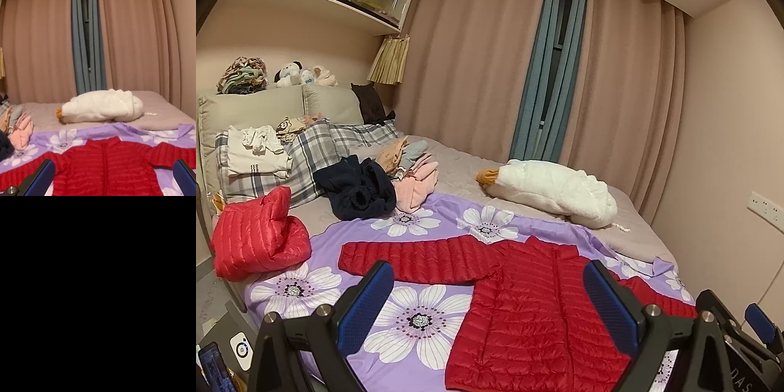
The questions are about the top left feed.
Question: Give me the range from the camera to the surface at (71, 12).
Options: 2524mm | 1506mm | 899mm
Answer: 1506mm

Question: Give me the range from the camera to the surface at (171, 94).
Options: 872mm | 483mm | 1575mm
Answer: 1575mm

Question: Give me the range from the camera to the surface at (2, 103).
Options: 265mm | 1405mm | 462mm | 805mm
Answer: 1405mm

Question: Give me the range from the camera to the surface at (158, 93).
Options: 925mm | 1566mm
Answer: 1566mm

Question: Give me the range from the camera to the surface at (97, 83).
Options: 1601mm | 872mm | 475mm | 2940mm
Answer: 1601mm

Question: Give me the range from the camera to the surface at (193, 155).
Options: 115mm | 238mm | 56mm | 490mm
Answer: 490mm

